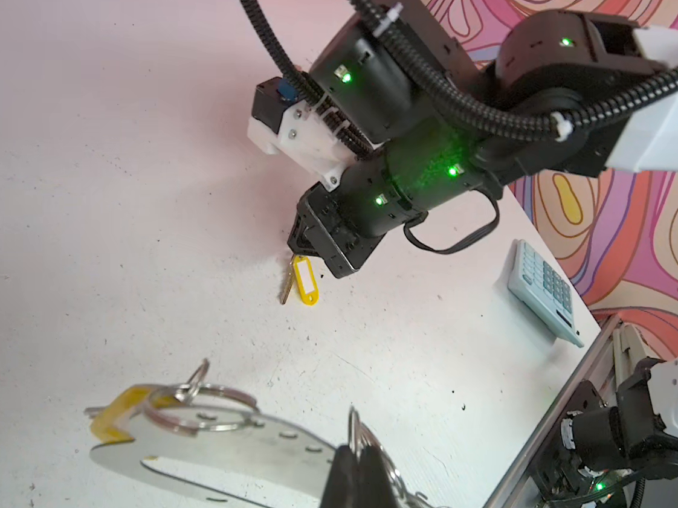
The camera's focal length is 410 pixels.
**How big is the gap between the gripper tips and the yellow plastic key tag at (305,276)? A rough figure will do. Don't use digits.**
thirty-one centimetres

